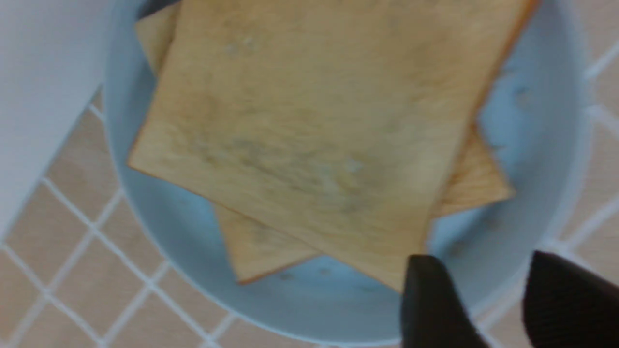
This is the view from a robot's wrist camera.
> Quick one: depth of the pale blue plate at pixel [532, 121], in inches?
That's 6.6 in.
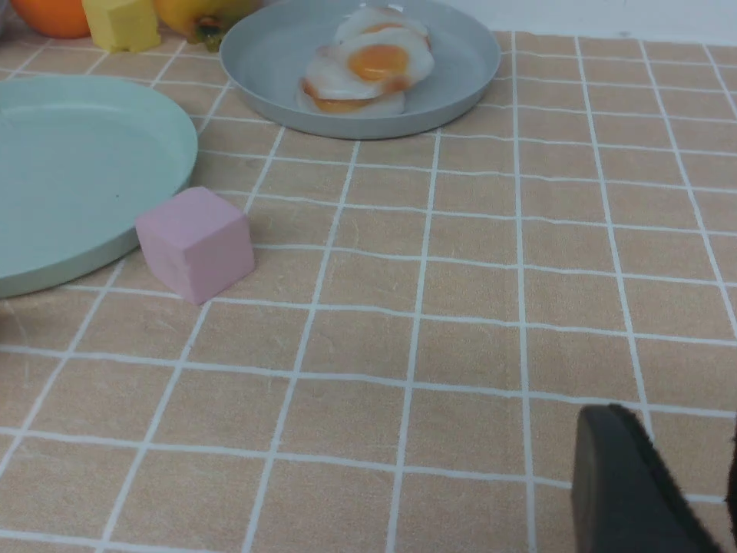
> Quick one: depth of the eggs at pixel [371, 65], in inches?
That's 17.6 in.
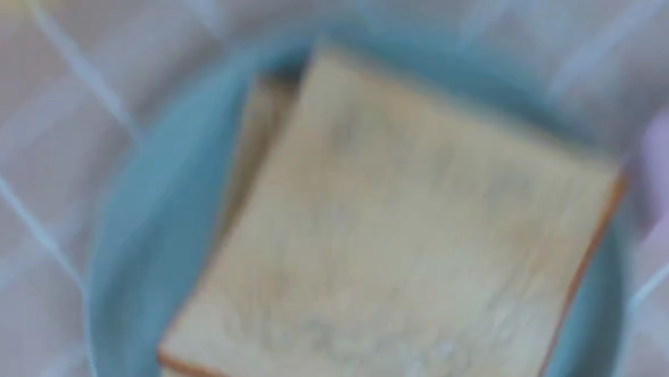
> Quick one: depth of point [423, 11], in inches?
That's 14.9 in.
